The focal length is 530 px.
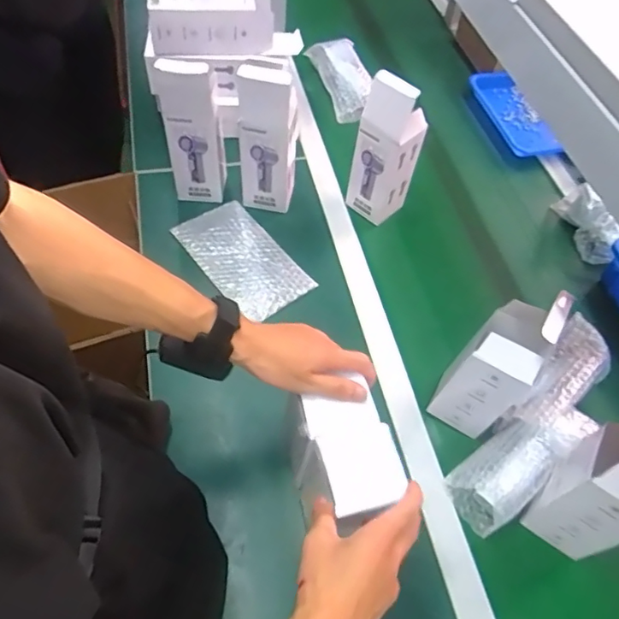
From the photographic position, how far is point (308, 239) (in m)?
0.858

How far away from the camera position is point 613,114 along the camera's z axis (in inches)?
12.56

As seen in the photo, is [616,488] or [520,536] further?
[520,536]

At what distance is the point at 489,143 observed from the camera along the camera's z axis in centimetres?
104.6

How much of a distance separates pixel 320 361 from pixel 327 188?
0.501 meters

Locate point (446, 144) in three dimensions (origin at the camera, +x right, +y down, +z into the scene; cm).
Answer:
(27.3, -32.9, 105.2)

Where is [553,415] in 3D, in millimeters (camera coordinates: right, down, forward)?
(285, 124, 618)

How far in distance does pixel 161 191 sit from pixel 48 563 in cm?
71.2

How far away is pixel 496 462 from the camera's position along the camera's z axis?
23.47 inches

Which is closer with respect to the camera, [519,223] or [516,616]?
[516,616]

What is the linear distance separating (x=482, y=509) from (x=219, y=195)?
60.6 centimetres

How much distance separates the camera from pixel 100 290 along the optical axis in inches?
16.11

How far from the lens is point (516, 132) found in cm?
106.2

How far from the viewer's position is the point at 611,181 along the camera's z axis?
0.326 m

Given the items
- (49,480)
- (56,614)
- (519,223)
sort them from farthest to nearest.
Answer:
(519,223) > (49,480) > (56,614)

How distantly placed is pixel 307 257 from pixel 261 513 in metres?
0.385

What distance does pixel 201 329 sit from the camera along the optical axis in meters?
0.453

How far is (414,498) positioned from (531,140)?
2.768ft

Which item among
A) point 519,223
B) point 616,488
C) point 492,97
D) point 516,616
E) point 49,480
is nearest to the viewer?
point 49,480

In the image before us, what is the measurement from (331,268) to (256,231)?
13.2cm

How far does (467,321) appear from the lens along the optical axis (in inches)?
31.46

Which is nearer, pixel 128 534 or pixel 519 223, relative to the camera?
pixel 128 534

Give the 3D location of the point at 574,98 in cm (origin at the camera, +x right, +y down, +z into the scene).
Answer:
(17.6, -14.0, 35.0)
